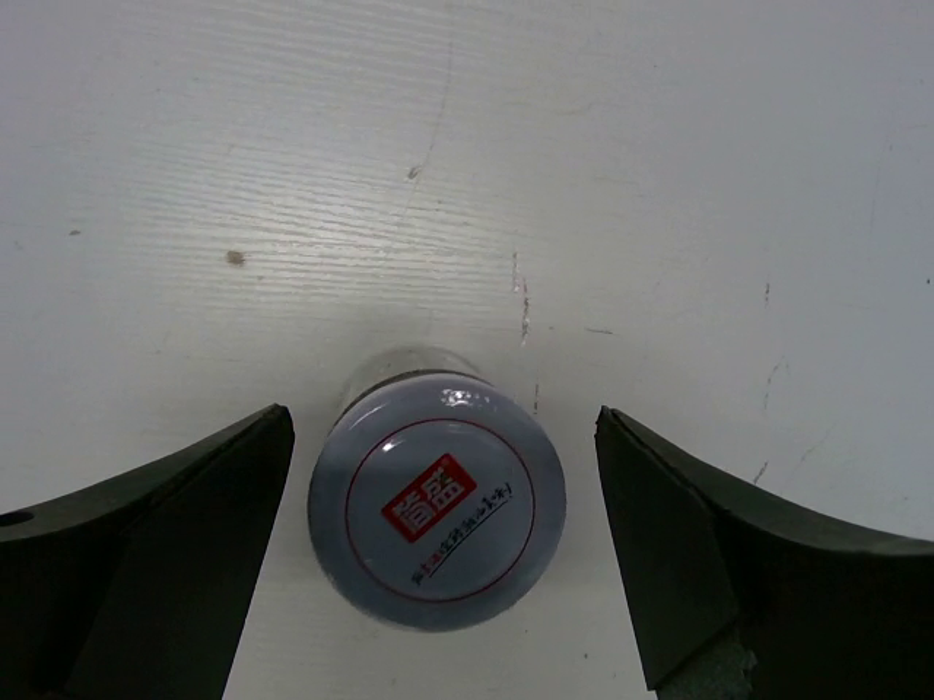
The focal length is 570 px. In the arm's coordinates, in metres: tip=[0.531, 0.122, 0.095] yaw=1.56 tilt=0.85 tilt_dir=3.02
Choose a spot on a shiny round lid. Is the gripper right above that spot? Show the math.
Shiny round lid: at (435, 499)
Where the gripper would land: (443, 422)
Gap right in the image ≈ -0.003 m
Gap up in the image ≈ -0.015 m
Image right, in the arm's axes = (cos(yaw), sin(yaw)) = (cos(1.56), sin(1.56)) = (0.011, 1.000)
Image up, in the arm's axes = (-sin(yaw), cos(yaw)) = (-1.000, 0.011)
Move = gap right × image right + gap up × image up = -0.003 × (0.011, 1.000) + (-0.015) × (-1.000, 0.011) = (0.015, -0.003) m
New position = tip + move = (0.531, 0.122) + (0.015, -0.003) = (0.546, 0.119) m
Length of the move = √(0.015² + (-0.003)²) = 0.015 m
Lined up (within 0.02 m)? 0.015 < 0.02, so yes
